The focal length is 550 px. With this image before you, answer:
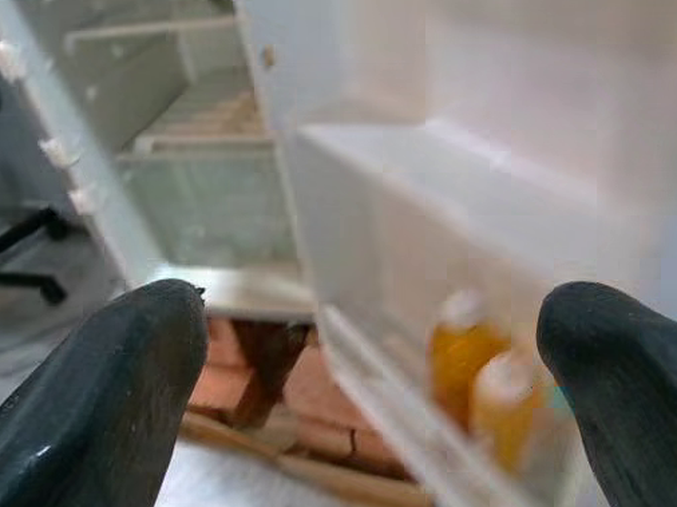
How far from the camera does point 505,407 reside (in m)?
0.42

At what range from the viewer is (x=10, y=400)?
63mm

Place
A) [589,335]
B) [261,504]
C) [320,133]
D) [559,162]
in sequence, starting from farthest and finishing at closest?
[261,504] → [320,133] → [559,162] → [589,335]

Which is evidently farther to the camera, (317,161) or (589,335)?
(317,161)

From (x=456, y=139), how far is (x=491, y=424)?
0.23 m

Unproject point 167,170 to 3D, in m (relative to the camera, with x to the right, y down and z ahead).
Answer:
(-0.254, -0.123, 0.822)

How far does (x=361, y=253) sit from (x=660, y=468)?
1.588 feet

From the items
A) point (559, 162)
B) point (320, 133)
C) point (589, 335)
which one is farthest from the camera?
point (320, 133)

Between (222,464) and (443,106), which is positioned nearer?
(443,106)

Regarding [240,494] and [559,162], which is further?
[240,494]

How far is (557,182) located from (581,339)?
316mm

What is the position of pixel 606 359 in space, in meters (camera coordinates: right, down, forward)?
(0.039, 0.016, 0.079)

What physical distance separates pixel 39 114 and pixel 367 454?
0.64m

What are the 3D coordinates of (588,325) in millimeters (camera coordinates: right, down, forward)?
(39, 11, 85)

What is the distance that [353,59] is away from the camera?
1.539 ft

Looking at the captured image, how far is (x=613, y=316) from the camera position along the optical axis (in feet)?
0.27

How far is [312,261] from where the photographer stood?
55.3cm

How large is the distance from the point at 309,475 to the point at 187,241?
16.71 inches

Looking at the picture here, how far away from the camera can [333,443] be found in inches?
31.74

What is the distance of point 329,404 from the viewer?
30.44 inches

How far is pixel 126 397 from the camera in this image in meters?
0.07

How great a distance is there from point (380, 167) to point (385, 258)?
130mm

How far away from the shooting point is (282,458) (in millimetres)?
839
